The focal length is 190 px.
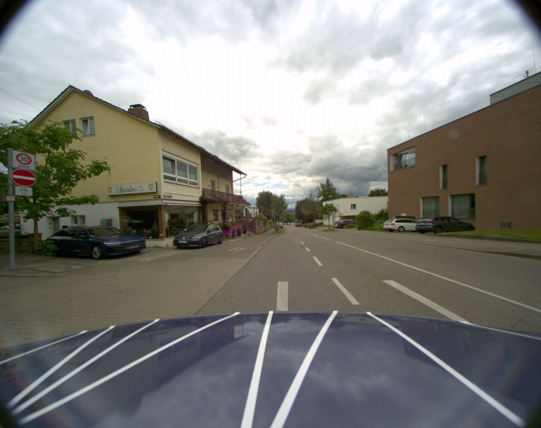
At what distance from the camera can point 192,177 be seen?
1461 cm

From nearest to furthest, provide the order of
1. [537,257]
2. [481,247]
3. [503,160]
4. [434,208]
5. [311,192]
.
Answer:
[537,257], [481,247], [503,160], [434,208], [311,192]

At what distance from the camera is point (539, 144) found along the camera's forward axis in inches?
529

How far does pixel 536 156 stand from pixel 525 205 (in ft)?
11.6

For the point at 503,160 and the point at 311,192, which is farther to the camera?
the point at 311,192

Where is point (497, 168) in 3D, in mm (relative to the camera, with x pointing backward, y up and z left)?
(-15720, 3921, -18680)

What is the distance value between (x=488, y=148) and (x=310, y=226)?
34.1 meters

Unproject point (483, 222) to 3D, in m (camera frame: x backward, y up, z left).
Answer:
(-16.81, -0.57, -18.71)

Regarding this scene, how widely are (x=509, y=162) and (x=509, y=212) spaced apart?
396cm

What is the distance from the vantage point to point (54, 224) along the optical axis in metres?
13.1

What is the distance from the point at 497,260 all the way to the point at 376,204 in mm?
46254

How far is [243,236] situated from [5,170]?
16.8 m

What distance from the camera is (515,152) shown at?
48.0 ft

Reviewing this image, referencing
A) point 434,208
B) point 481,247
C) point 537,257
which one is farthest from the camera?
point 434,208

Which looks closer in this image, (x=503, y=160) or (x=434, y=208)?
(x=503, y=160)

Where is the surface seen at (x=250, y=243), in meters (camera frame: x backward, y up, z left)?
(-15.05, -2.15, 1.64)

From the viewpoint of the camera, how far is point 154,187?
36.1 ft

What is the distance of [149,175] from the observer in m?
11.2

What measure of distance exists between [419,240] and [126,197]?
765 inches

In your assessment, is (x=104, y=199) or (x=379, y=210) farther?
(x=379, y=210)

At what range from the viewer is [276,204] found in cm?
2977

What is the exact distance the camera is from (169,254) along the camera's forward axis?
996cm

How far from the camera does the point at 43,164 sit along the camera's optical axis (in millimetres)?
7719
